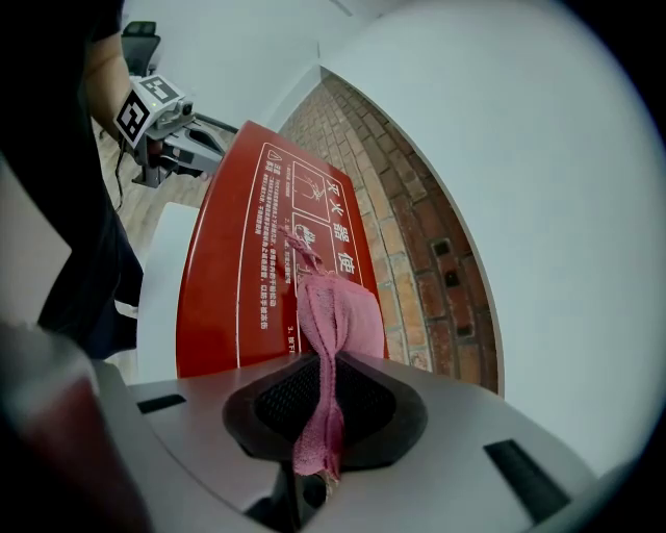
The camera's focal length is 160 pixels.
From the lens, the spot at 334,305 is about 0.110m away.
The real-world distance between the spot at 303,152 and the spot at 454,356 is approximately 0.483m.
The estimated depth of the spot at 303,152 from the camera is 0.190m.
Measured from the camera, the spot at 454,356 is 0.272m away.
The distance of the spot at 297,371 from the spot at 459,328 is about 0.370m.
